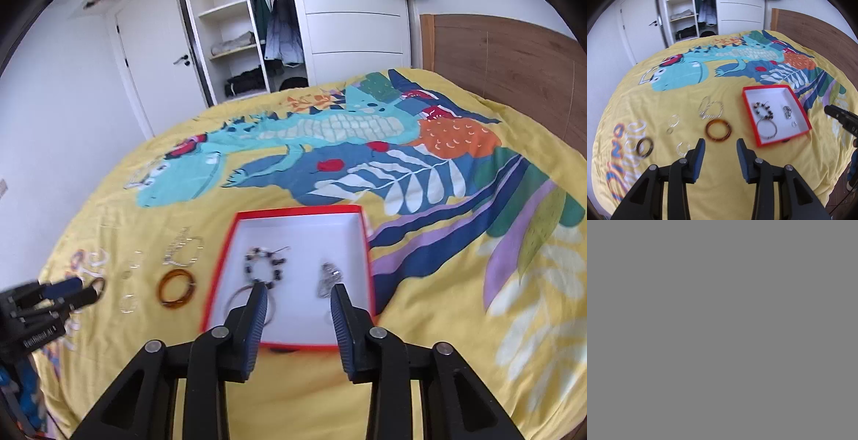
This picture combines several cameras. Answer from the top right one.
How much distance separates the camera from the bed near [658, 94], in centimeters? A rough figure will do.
41
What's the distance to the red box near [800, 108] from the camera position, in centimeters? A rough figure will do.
29
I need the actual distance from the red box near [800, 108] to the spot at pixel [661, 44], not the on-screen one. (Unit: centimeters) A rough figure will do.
209
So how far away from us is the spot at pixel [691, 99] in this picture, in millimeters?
374
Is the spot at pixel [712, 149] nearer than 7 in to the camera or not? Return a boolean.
false
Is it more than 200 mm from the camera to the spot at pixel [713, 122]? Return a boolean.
true
